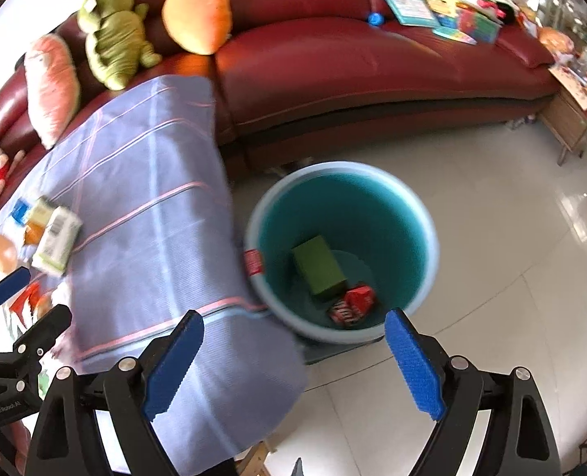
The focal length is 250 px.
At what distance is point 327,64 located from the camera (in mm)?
521

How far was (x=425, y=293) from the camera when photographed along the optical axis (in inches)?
9.80

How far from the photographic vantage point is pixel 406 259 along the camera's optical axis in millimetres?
333

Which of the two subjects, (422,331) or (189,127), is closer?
(189,127)

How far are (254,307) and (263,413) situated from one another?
0.352ft

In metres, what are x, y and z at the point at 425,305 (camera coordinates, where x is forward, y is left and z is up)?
(0.644, -0.385, -0.193)

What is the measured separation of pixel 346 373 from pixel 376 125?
28.55 inches

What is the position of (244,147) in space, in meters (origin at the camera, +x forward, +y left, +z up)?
(0.640, 0.130, 0.245)

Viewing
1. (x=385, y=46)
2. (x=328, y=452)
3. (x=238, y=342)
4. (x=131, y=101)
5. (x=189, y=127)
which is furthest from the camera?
(x=385, y=46)

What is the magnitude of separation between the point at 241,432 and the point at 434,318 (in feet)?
2.117

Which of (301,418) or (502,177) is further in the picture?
(502,177)

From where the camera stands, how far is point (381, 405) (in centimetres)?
53.5

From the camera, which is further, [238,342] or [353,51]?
[353,51]

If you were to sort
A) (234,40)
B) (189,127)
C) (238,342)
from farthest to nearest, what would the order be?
(234,40) → (189,127) → (238,342)

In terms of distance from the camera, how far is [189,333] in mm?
93

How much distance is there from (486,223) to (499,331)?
39.3cm

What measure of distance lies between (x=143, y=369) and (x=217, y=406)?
147 millimetres

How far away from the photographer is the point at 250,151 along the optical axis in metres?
0.665

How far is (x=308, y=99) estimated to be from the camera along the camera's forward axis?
0.539 meters

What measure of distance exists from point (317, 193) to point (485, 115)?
3.199ft

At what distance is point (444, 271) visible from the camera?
0.677 m

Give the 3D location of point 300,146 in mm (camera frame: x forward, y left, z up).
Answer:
(704, -21, 267)

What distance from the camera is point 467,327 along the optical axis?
0.591 metres
